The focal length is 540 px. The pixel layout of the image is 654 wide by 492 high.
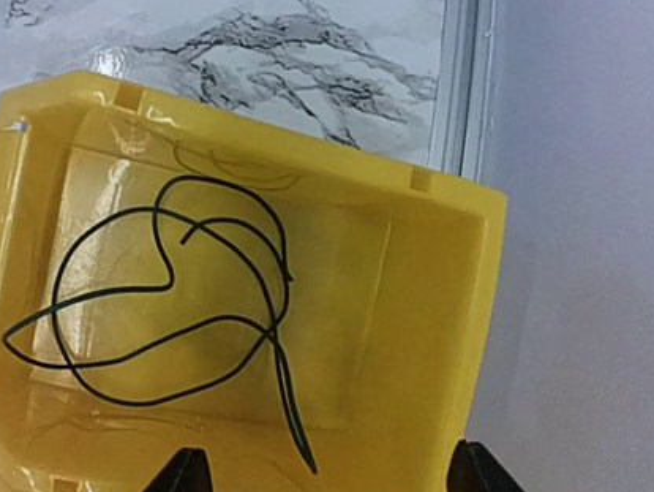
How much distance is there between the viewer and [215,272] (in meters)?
0.222

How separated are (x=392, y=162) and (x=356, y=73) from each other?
3.77 inches

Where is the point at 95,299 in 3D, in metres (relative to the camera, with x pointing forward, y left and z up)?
(0.208, 0.094, -0.023)

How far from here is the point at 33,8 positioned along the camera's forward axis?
7.67 inches

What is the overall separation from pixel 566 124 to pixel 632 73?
45 millimetres

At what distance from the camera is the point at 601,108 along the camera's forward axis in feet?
0.716

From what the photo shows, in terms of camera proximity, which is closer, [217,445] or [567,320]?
[217,445]

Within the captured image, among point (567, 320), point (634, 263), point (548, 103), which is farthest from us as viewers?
point (548, 103)

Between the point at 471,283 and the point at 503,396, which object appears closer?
the point at 471,283

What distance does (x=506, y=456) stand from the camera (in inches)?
9.58

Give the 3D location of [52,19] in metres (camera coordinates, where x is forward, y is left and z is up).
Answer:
(0.198, 0.118, 0.094)

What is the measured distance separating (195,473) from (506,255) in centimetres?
21.9

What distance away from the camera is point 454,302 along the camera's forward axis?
0.577ft

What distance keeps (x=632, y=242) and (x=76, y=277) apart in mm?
223

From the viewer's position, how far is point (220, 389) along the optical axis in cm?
22.4

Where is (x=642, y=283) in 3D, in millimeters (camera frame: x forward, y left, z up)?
(188, -122, -17)

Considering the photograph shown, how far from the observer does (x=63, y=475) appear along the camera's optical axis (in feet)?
0.444

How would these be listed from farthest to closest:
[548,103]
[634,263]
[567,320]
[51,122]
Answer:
1. [548,103]
2. [567,320]
3. [634,263]
4. [51,122]

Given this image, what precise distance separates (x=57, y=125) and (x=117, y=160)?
0.045m

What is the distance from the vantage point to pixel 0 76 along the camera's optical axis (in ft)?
0.632

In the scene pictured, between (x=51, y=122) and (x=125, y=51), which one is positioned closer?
(x=51, y=122)

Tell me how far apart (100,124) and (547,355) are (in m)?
0.206

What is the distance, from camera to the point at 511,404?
0.248m
